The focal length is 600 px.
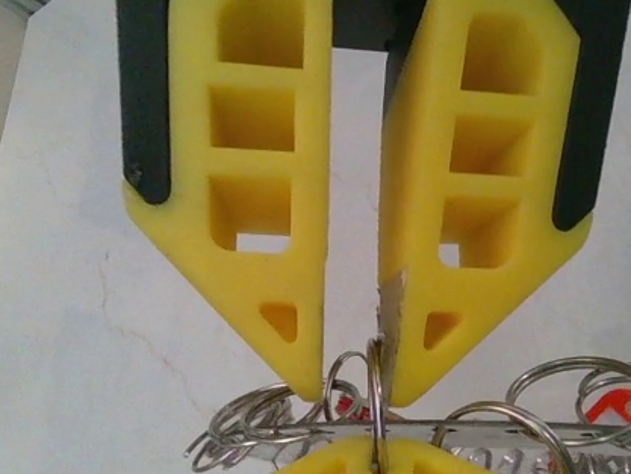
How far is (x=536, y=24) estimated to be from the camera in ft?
0.251

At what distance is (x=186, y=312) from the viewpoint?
0.407 metres

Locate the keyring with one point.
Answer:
(525, 429)

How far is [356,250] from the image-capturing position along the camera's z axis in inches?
13.29

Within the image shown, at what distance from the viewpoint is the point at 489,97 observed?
7.7cm

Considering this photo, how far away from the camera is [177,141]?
0.254 ft

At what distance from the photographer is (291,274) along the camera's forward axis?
3.17 inches

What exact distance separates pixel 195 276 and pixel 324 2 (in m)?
0.039

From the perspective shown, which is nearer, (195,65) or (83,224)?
(195,65)

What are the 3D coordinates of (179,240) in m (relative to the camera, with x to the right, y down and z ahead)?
(-0.018, 0.000, 0.080)

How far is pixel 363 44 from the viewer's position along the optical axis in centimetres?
12.9

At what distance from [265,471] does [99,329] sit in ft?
0.662

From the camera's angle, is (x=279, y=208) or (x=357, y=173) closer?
(x=279, y=208)

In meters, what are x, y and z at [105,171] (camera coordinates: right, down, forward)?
(-0.182, -0.056, 0.538)

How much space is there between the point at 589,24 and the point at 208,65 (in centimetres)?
5.0

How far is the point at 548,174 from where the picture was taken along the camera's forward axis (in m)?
0.080

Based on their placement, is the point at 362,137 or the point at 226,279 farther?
the point at 362,137

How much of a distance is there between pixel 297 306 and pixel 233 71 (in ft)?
0.104
